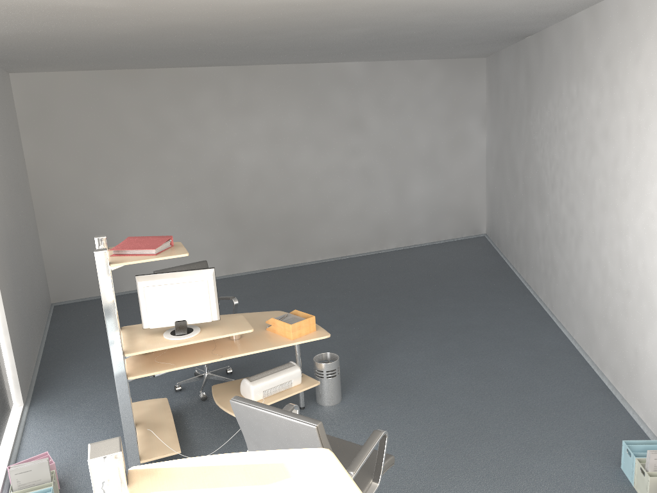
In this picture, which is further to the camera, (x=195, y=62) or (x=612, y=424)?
(x=195, y=62)

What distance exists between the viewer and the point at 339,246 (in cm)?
904

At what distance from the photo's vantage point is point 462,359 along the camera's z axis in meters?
5.24

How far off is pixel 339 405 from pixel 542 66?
13.8 feet

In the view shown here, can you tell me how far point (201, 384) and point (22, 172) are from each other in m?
3.70

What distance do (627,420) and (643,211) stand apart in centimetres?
150

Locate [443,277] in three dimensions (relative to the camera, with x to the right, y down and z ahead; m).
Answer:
(1.56, 0.42, 7.74)

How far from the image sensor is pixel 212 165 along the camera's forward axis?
806cm

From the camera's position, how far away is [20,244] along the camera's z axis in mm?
5893

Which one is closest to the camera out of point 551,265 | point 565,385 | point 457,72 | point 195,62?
point 565,385

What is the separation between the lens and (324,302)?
277 inches

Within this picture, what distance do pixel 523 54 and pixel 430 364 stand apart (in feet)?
13.4

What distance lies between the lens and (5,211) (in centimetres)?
531

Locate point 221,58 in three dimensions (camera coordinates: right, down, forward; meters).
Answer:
(-1.28, -2.24, 6.78)

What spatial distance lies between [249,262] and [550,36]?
5.00m

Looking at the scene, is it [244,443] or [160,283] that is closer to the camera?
[160,283]

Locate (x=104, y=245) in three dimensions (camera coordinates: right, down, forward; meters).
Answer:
(-1.51, -0.01, 3.84)

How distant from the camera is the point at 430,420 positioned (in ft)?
13.9

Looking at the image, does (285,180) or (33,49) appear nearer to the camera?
(33,49)

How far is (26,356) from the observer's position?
526 cm

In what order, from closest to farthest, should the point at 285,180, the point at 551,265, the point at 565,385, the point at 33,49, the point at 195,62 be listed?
the point at 565,385 → the point at 33,49 → the point at 551,265 → the point at 195,62 → the point at 285,180

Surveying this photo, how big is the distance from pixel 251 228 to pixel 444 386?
14.8 feet

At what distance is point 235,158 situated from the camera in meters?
8.16
